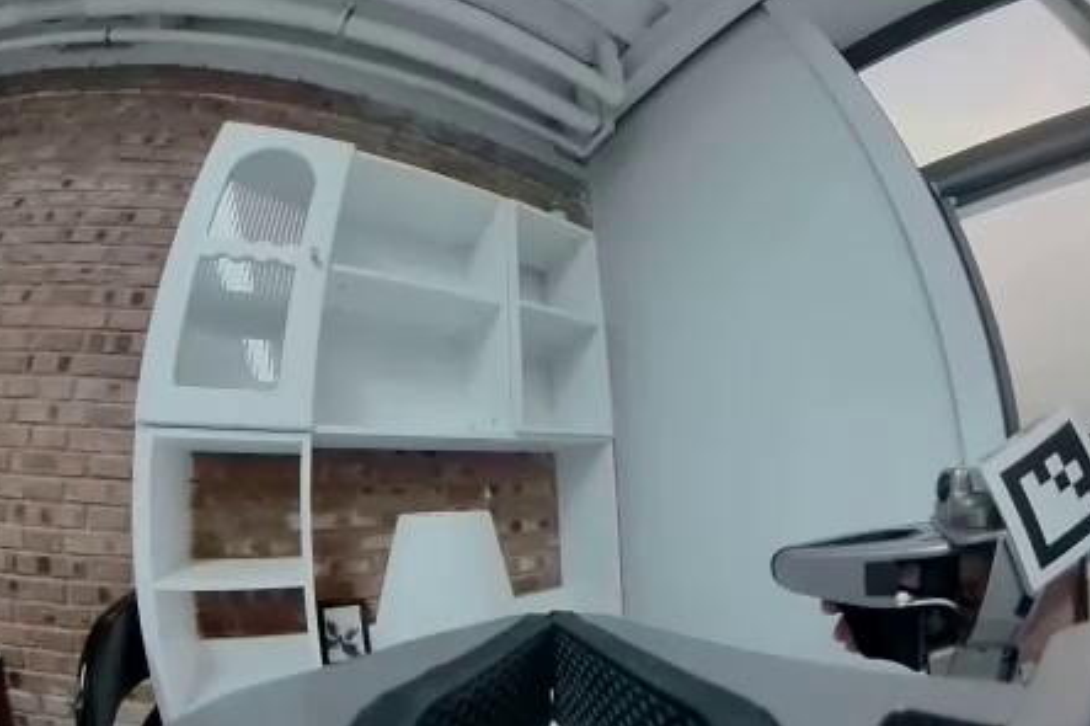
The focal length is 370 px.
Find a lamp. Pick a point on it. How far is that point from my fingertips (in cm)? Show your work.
Where the fingertips would meet: pixel (563, 591), depth ≈ 11.0 cm
Lamp: pixel (444, 569), depth ≈ 48.9 cm
Ahead = object depth − fingertip depth = 48.9 − 11.0 = 37.9 cm
Right of the fingertips ≈ -13.9 cm
Down from the fingertips ≈ 15.4 cm
Straight-line distance = √(ahead² + right² + down²) = √(37.9² + (-13.9)² + 15.4²) = 43.2 cm
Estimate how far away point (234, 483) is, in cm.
71.0
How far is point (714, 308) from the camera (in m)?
1.05
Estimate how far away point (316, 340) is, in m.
0.59
